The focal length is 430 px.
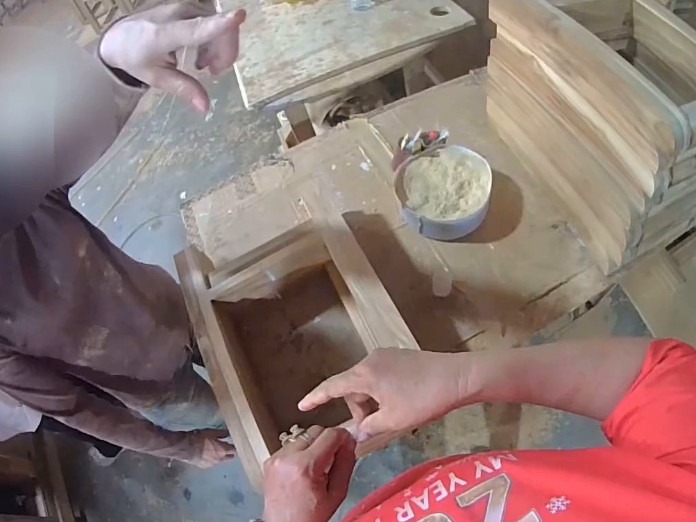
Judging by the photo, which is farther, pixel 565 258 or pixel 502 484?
pixel 565 258

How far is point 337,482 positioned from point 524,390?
0.191 m

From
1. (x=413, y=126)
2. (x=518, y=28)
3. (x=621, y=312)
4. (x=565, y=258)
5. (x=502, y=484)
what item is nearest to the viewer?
(x=502, y=484)

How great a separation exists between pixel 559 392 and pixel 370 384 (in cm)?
16.7

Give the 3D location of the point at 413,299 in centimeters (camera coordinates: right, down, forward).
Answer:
(11.5, 6.8, 75.1)

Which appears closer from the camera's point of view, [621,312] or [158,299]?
[158,299]

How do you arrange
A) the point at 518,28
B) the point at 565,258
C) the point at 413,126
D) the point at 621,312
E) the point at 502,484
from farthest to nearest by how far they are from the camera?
the point at 621,312 > the point at 413,126 > the point at 565,258 > the point at 518,28 > the point at 502,484

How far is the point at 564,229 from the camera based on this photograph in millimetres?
764

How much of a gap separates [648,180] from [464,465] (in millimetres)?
496

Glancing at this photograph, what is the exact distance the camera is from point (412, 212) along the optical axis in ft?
2.488

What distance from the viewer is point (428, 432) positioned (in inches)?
51.32

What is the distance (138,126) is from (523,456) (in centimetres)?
266.4

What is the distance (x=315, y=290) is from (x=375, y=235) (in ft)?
0.526

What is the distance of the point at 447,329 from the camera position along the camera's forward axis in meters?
0.717

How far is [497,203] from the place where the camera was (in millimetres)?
797

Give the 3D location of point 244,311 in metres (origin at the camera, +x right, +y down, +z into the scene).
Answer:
(-0.190, 0.091, 0.765)

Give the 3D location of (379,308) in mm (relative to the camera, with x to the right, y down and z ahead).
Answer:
(45, 68, 616)

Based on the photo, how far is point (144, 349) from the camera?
708mm

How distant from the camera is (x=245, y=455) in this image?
0.555 meters

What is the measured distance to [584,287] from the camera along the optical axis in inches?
27.68

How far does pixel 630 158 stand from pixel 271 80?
0.850 meters

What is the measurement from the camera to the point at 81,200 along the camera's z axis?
2.110m

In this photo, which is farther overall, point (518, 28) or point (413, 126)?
point (413, 126)
